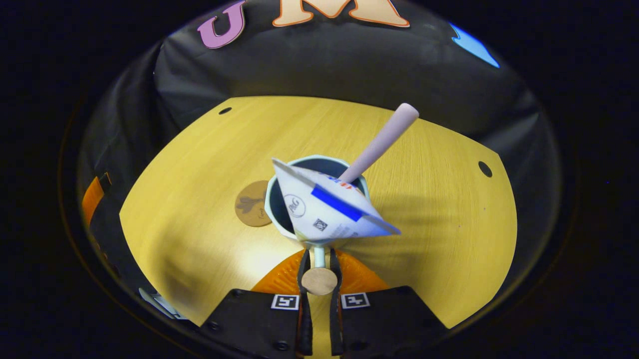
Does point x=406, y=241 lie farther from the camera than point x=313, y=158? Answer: Yep.
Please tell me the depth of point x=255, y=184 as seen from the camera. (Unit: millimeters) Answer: 247
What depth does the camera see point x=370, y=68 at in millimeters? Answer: 302
